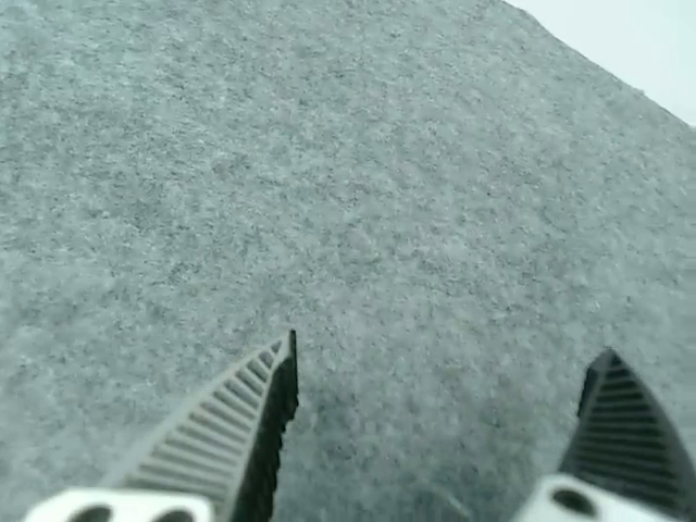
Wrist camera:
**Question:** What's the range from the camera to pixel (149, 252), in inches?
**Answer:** 7.3 inches.

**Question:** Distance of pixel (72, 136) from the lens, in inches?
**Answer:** 7.8 inches.

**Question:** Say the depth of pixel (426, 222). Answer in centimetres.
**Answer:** Its depth is about 23.3 centimetres.

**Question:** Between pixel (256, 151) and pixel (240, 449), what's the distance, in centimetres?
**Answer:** Roughly 16.6 centimetres.

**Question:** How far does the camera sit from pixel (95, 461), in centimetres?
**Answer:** It's about 14.8 centimetres away.

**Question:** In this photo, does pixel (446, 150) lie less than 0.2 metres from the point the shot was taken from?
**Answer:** Nope.

